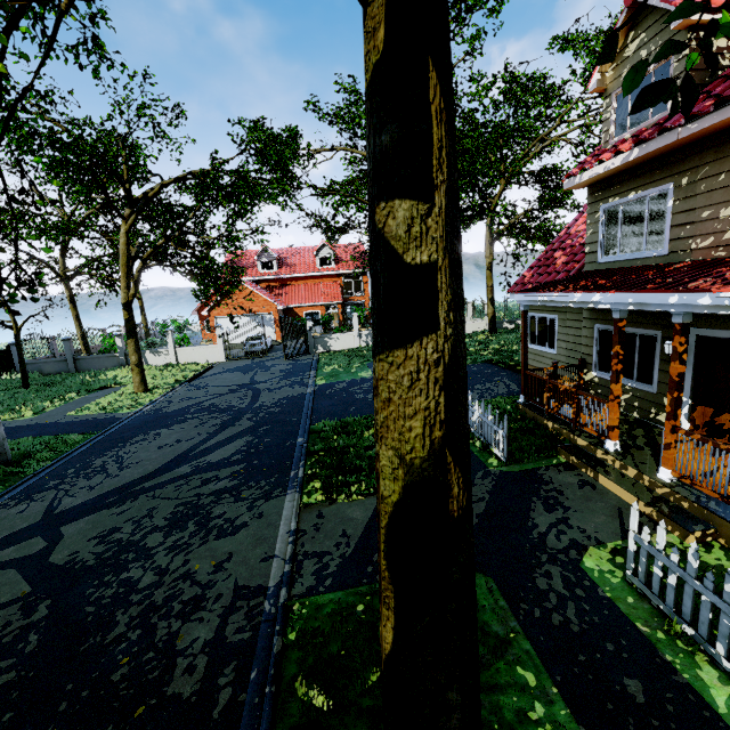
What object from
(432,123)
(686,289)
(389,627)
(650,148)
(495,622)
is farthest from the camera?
(650,148)

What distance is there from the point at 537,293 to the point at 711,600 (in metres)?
6.66

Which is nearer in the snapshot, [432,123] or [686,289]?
[432,123]

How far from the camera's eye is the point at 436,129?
7.86 ft

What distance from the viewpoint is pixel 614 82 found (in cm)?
848

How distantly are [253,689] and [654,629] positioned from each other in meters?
4.44

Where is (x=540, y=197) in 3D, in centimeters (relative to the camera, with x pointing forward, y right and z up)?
(2370, 1137, 1085)

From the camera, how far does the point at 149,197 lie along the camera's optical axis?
55.7ft

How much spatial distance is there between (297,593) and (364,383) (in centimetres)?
1116

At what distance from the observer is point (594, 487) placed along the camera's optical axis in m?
6.70

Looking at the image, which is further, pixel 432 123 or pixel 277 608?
pixel 277 608

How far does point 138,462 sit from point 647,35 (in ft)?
50.6

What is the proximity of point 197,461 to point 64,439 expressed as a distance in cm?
569

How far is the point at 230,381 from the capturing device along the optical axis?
62.4ft

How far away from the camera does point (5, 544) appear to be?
22.0 feet

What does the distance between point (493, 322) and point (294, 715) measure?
24.3 metres

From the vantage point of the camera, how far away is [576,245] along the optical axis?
43.0 ft

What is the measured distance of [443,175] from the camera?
2459mm

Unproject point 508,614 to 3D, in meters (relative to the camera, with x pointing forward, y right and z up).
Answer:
(4.39, 1.72, -3.00)

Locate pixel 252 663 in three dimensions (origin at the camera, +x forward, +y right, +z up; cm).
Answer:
(419, -129, -343)

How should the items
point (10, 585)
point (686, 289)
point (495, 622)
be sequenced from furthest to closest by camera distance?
1. point (10, 585)
2. point (686, 289)
3. point (495, 622)

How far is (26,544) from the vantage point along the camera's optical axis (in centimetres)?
666

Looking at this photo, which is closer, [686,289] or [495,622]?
[495,622]
